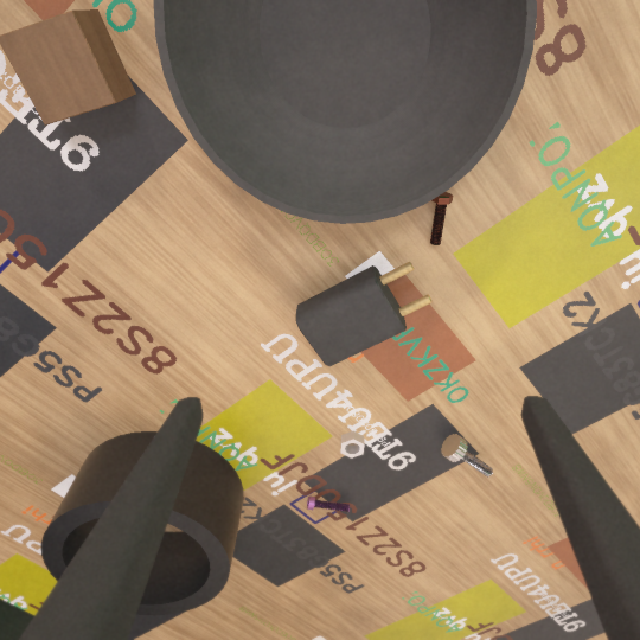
**Question:** Need the vertical delta between the gripper's pointing axis and the bolt seen at <326, 505> in gripper coordinates. Measure in cm.
**Answer:** 17.9 centimeters down.

**Question:** Which way should you move, and how far in each direction, so you point directly at the block in cm?
**Answer:** 9.9 centimeters left, 6.5 centimeters up.

**Question:** If you want to line up with the bolt seen at <440, 217>, is it a left or a right move?
**Answer:** Right.

**Question:** Side offset from my fingertips to the bowl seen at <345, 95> in cm?
**Answer:** 0.5 centimeters left.

**Question:** You're looking through the wrist camera. How would you move to aim straight at the nut in cm?
**Answer:** 0.2 centimeters left, 13.4 centimeters down.

**Question:** L/R offset to the bolt seen at <326, 505> from the tips in cm?
**Answer:** 1.8 centimeters left.

**Question:** Tell me the end-effector-frame translation to the bolt seen at <458, 450>. Measure in cm.
**Answer:** 5.6 centimeters right, 12.6 centimeters down, 11.3 centimeters forward.

